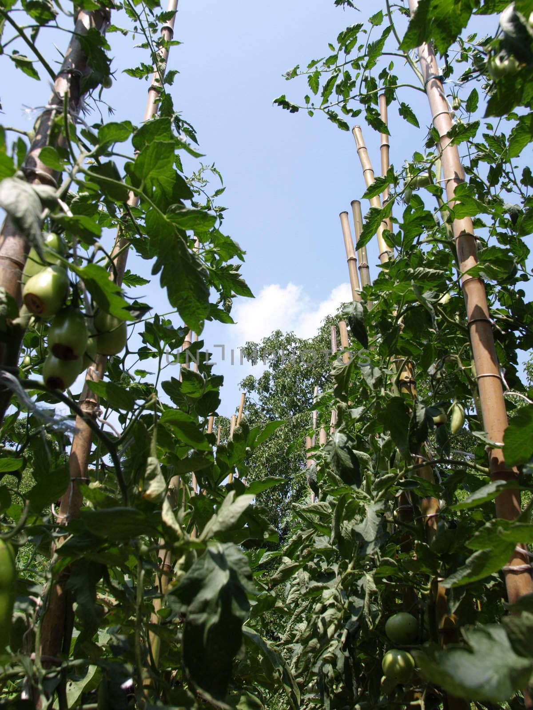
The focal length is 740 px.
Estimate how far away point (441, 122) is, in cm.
127.5
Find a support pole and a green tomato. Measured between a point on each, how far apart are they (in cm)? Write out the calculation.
Support pole: at (369, 183), depth ≈ 220.0 cm
Green tomato: at (48, 254), depth ≈ 72.1 cm
Offset in the image plane ≈ 66.7 cm
Depth offset = 220.0 - 72.1 = 147.9 cm
Total distance = sqrt(offset in the image plane^2 + depth offset^2) = sqrt(66.7^2 + 147.9^2) = 162.2 cm
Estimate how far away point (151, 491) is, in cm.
72.4
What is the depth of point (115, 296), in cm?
72.1
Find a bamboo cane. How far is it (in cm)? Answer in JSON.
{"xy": [384, 153], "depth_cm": 212.7}
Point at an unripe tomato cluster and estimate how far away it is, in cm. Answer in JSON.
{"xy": [66, 318], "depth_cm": 72.7}
